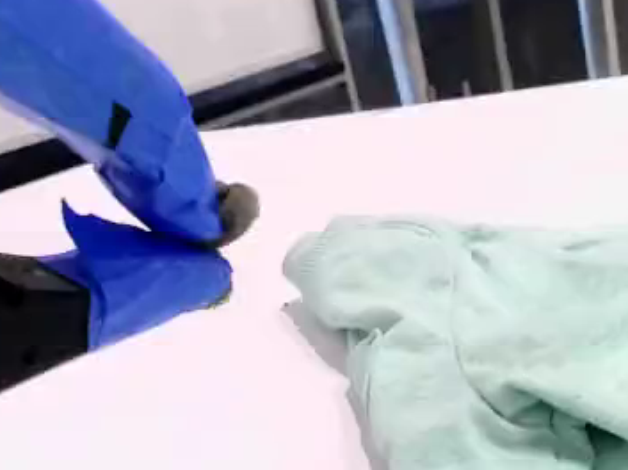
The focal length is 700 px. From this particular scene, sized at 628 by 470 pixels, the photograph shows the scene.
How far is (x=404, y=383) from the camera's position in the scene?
0.099 m

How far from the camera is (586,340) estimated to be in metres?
0.104

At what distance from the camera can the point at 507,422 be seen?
3.43 inches

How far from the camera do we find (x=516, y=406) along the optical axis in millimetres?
87

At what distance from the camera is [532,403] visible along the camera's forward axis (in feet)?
0.287

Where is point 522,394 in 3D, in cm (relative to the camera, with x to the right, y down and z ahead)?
(2.6, 2.0, 8.8)

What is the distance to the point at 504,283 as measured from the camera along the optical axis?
0.411 ft

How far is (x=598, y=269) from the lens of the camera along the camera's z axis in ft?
0.404

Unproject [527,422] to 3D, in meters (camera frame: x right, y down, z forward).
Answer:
(0.026, 0.023, 0.087)

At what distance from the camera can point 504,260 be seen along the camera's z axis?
131mm

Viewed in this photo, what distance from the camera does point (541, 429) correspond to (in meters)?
0.087
